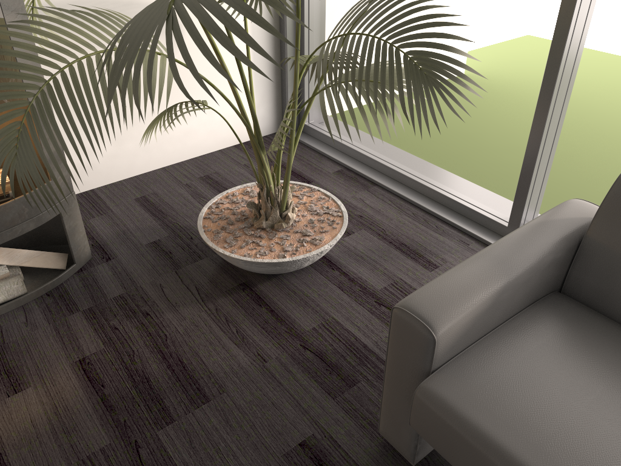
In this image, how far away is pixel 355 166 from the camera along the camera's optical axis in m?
2.98

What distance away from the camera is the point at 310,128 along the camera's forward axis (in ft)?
10.9

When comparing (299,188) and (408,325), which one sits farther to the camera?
(299,188)

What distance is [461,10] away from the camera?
4.06 metres

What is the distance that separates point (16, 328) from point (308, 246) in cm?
110

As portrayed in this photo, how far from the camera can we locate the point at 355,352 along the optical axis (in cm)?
185

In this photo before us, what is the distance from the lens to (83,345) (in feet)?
6.16

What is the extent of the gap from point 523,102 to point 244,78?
273cm

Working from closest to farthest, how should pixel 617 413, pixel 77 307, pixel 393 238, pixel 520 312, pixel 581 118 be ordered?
pixel 617 413 → pixel 520 312 → pixel 77 307 → pixel 393 238 → pixel 581 118

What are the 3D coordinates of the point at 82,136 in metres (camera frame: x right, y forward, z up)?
(-1.13, 2.65, 0.37)

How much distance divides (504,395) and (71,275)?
174cm

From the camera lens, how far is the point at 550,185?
284cm

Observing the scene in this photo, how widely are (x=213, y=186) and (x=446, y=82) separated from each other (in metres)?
1.67

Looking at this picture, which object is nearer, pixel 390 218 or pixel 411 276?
pixel 411 276

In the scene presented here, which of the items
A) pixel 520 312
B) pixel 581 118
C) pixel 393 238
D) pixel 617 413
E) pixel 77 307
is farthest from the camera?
pixel 581 118

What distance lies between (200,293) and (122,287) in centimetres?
32

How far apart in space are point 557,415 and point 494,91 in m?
3.33

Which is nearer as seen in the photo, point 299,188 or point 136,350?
point 136,350

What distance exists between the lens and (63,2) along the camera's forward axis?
2.35 m

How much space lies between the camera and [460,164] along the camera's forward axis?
305 cm

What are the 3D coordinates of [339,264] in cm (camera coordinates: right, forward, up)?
(12, 227, -22)

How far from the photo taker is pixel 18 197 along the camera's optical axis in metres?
1.89

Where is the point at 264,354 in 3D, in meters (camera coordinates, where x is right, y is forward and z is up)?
(-0.16, 1.85, -0.49)
